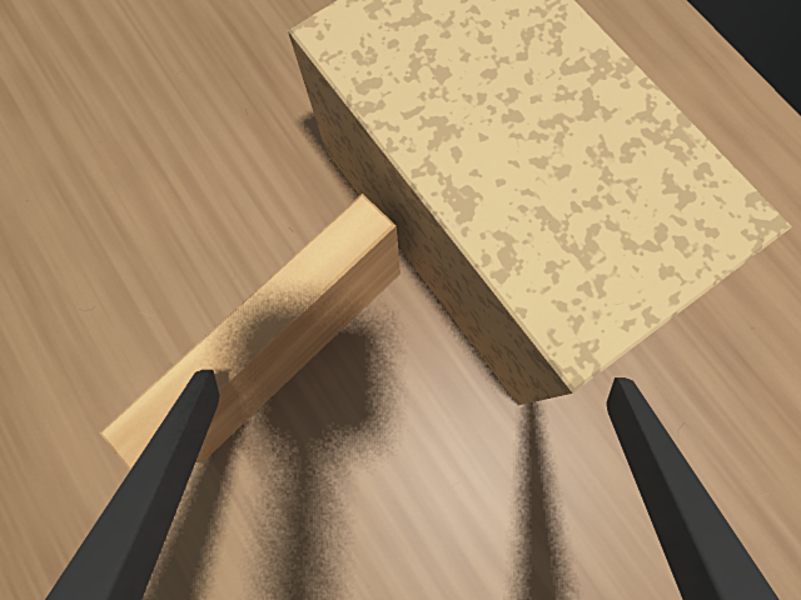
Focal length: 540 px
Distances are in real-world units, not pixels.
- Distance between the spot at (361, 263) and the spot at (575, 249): 54 millimeters
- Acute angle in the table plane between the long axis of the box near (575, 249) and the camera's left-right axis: 54 degrees
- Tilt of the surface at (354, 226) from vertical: 90 degrees
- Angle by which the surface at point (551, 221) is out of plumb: 90 degrees
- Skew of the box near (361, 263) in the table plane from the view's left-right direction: 45 degrees
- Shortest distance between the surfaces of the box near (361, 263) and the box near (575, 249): 5 millimeters
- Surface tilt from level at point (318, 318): 90 degrees
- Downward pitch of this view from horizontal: 76 degrees
